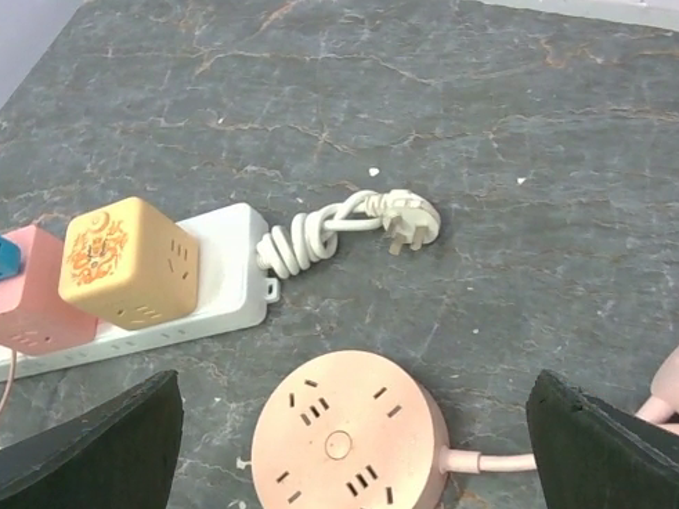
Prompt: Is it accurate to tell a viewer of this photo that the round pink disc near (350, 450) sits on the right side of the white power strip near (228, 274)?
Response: yes

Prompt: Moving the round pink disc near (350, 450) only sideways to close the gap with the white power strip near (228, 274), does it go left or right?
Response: left

